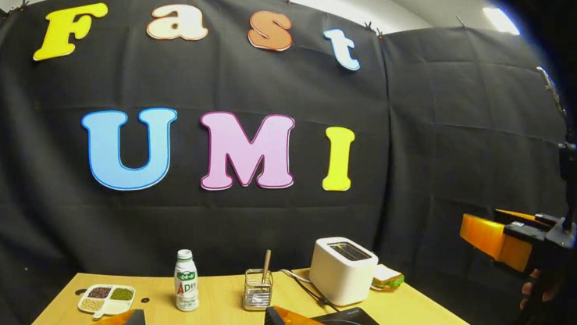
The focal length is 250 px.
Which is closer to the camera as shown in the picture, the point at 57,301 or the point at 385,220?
the point at 57,301

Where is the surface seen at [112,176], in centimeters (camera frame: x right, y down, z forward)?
(-57.3, 4.0, 67.5)

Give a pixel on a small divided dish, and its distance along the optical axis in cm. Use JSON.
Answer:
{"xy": [106, 298], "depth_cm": 45.2}

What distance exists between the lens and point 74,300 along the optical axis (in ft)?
1.32

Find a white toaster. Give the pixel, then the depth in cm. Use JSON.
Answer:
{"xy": [343, 269], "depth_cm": 59.9}

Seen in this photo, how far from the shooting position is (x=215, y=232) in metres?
0.83

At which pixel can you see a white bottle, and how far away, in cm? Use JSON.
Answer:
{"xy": [186, 280], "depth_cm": 50.9}

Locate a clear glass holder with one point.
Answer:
(258, 289)

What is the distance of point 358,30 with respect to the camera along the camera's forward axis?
3.939 ft

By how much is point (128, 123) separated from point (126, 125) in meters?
0.01

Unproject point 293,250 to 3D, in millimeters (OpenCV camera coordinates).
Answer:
(38, 395, 960)

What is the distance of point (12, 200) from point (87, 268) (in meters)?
0.42

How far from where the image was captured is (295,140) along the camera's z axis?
0.98 metres

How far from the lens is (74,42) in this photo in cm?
60.6

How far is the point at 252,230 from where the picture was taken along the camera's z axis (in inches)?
35.14

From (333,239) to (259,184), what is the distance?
34.5 centimetres

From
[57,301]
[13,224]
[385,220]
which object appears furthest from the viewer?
[385,220]

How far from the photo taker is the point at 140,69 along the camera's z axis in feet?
2.39

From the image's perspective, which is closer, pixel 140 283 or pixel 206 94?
pixel 140 283

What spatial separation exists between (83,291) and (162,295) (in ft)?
0.87

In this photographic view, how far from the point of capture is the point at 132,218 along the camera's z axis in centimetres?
70.7
